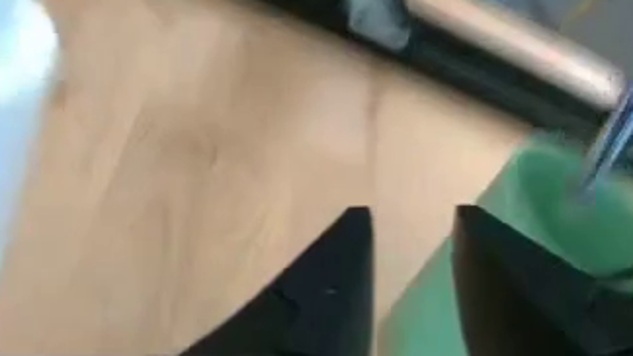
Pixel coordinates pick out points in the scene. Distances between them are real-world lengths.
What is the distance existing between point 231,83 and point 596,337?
341 mm

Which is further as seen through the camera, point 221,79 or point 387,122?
point 387,122

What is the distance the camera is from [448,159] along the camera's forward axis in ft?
1.457

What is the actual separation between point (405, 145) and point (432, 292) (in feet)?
0.483

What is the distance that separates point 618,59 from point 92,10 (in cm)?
295.8

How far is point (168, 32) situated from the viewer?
0.388 meters

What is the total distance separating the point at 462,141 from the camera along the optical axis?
1.522ft

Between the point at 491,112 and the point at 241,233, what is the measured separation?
0.271m

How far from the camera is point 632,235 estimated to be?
0.257m

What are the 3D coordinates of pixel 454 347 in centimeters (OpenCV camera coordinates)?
(6.3, 7.7, 29.3)

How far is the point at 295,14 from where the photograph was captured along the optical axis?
456 mm

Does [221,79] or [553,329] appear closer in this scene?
[553,329]

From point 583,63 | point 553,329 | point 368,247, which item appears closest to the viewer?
point 553,329

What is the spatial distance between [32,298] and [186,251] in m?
0.069

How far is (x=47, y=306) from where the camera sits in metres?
0.259

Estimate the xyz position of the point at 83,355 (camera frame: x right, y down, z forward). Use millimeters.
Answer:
(-89, 67, 254)

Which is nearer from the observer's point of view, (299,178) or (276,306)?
(276,306)

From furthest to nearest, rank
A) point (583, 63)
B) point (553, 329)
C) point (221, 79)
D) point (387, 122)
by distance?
point (583, 63), point (387, 122), point (221, 79), point (553, 329)

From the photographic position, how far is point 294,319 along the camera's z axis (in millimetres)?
68

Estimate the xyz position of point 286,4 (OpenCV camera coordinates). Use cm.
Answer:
(-2.1, -12.5, 45.1)

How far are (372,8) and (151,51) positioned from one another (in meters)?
0.176

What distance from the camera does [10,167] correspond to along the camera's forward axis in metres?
0.172

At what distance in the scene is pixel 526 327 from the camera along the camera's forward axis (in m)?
0.072
